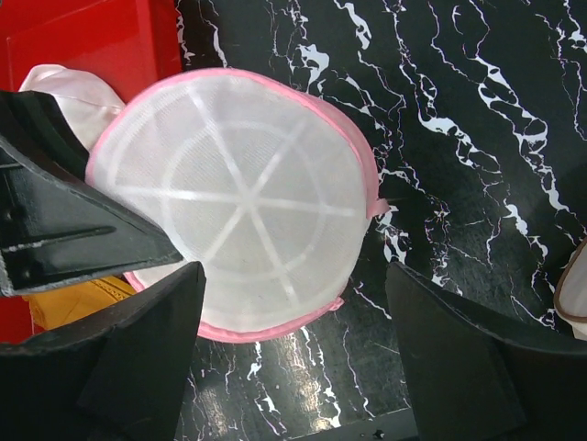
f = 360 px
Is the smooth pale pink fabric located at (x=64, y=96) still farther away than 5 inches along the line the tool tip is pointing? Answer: yes
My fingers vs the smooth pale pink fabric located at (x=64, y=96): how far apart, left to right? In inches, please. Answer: 10 inches to the left, approximately.
